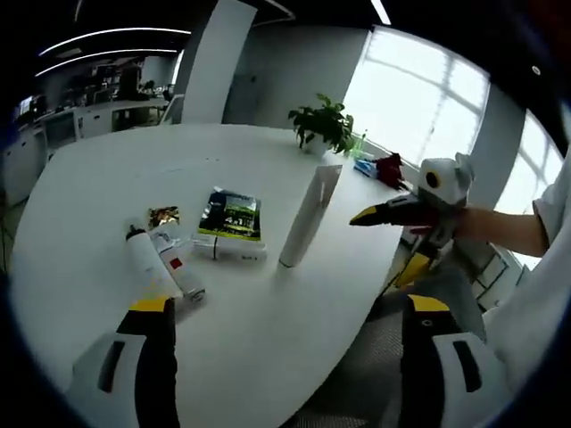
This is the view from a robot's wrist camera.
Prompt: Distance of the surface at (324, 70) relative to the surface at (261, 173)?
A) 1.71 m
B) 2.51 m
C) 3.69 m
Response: B

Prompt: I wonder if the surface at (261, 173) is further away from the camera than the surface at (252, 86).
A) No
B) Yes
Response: A

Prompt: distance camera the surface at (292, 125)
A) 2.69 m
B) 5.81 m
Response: A

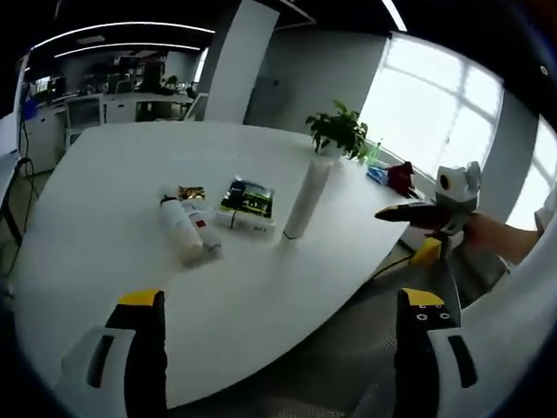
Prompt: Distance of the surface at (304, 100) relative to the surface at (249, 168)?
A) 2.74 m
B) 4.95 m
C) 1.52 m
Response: A

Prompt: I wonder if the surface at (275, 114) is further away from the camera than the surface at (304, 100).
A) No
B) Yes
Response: B

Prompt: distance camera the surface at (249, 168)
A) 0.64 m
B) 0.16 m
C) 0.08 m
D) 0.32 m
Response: A

